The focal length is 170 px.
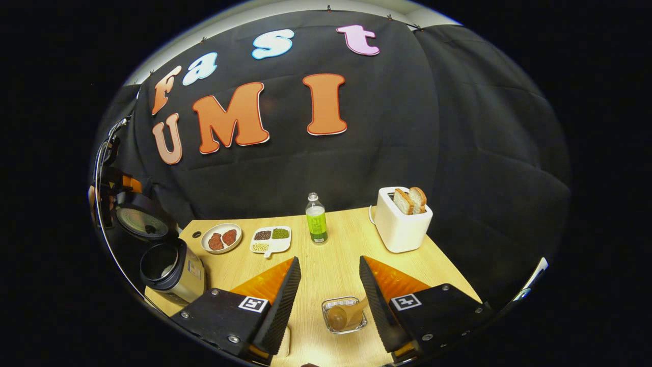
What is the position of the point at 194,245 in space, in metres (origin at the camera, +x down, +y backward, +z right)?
(0.299, -0.512, -0.603)

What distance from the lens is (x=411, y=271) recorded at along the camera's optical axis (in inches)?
14.41

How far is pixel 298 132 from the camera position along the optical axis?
604mm

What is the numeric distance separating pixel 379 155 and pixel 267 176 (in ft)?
1.634

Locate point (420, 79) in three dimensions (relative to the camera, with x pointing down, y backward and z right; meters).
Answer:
(-0.612, -0.535, 0.467)

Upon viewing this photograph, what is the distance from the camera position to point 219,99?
47.9 centimetres

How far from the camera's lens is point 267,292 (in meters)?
0.082

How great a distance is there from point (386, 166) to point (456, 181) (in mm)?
374

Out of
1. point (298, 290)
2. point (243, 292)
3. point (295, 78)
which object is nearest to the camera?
point (243, 292)

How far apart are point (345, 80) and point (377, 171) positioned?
18.74 inches

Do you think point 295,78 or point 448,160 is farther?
point 448,160

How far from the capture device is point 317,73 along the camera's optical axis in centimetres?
50.1

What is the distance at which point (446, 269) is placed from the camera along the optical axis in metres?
0.327

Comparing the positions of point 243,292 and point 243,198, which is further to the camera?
point 243,198

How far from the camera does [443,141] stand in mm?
637

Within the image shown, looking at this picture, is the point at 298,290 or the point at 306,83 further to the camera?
the point at 306,83

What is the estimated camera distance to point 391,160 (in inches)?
27.24

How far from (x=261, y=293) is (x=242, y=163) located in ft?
2.208

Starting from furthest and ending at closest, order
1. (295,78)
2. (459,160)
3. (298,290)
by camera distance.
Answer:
(459,160) > (295,78) > (298,290)

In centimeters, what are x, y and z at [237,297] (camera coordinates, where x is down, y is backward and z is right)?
(7.4, -6.4, -5.3)

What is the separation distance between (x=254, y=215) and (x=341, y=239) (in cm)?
46.7

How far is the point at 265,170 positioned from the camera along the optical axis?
2.168ft

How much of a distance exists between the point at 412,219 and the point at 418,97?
25.27 inches
